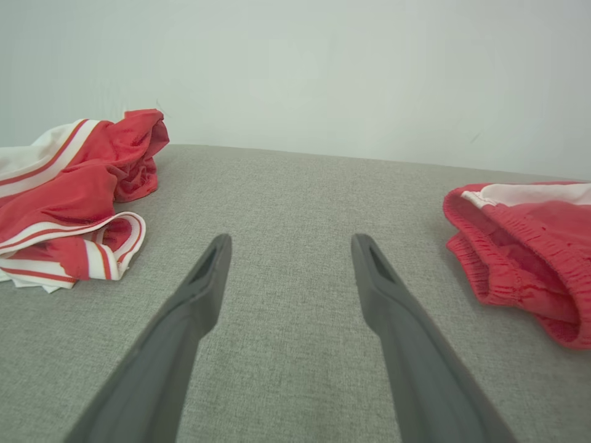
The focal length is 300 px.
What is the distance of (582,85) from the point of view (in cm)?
48.3

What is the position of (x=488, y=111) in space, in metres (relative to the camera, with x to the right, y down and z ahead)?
(0.332, -0.190, 0.521)

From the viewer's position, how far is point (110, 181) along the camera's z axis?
0.845ft

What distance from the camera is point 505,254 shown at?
0.662 ft

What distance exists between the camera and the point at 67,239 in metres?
0.208

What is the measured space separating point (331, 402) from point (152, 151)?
32.3 centimetres

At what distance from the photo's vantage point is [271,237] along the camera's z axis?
0.260 metres

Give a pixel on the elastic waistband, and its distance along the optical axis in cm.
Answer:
(571, 290), 16.5 cm

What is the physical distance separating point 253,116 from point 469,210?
1.446 feet

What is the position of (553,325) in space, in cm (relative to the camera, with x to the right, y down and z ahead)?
(16.6, 6.7, 18.7)

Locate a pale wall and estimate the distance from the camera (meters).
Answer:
(324,61), 0.511 meters

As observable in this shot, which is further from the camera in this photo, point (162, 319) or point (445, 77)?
point (445, 77)

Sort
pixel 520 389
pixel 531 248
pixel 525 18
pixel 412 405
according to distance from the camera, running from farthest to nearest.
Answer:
1. pixel 525 18
2. pixel 531 248
3. pixel 520 389
4. pixel 412 405

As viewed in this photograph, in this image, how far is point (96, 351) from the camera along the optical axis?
176 mm

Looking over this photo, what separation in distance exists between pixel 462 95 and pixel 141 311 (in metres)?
0.569

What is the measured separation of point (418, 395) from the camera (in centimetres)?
6.1

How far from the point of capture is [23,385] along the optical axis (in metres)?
0.159

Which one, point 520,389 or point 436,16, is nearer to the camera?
point 520,389

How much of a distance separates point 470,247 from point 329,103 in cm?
40.2
